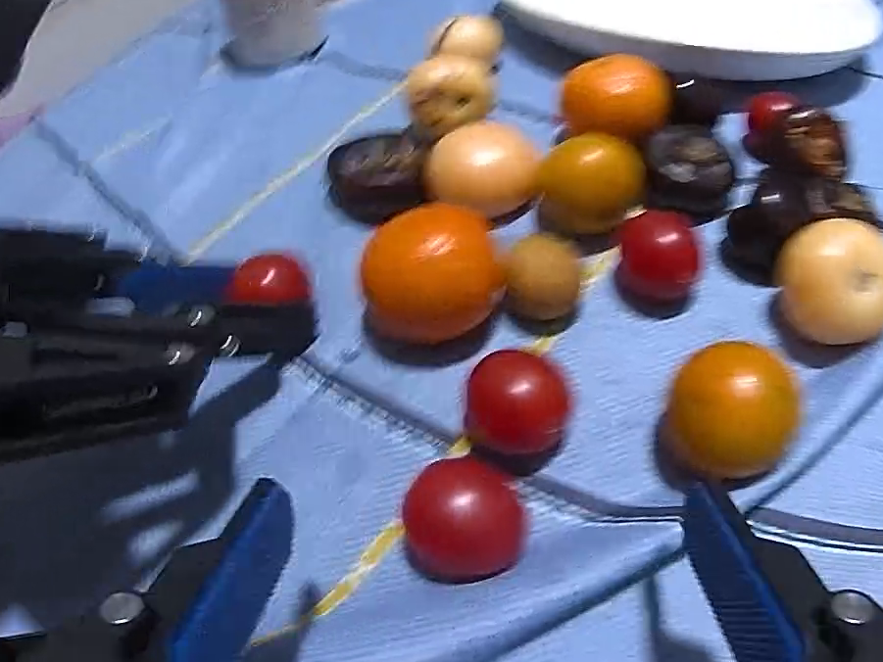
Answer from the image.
To bring the orange-yellow tomato located at (733, 408) to the middle of the view, should the viewport pan right or left?
=> right
To find the red cherry tomato located at (515, 395) in the image after spotting the orange-yellow tomato located at (733, 408), should I look left or right?
=> left
Sorting the image centre and the white oval plate located at (711, 6) by x ascending, which comes first, the centre or the object?
=> the centre
